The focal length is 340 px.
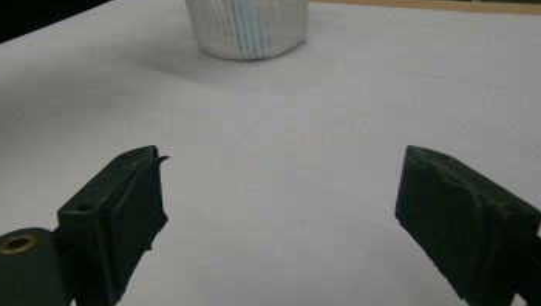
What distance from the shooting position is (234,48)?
32.3cm

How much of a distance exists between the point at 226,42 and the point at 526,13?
30.9 centimetres

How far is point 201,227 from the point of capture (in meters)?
0.18

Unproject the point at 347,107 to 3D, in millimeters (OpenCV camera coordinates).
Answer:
(56, -34, 252)

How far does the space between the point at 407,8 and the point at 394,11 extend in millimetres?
18

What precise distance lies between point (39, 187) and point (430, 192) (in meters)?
0.24

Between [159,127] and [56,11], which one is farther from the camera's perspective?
[56,11]

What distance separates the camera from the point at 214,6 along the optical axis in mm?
301

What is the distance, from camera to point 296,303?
14.3 cm

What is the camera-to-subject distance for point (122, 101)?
0.988 ft

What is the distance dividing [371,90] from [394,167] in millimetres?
89

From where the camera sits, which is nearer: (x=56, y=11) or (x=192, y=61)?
(x=192, y=61)

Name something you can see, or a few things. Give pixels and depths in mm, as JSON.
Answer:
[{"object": "blue handle", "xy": [240, 14], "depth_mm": 298}]

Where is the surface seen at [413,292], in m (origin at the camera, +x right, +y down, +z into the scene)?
(0.060, 0.059, 0.142)

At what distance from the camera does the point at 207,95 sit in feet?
0.96

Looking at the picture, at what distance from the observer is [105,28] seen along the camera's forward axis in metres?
0.48

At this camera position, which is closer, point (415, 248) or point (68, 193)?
point (415, 248)

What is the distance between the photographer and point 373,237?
165mm
